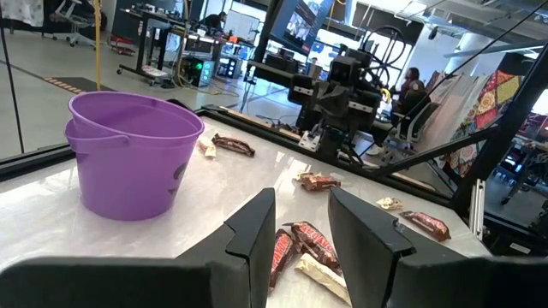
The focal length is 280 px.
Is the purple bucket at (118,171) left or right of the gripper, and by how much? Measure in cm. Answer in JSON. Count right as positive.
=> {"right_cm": -17.2}
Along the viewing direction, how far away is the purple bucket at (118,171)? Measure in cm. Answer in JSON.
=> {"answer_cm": 28.3}
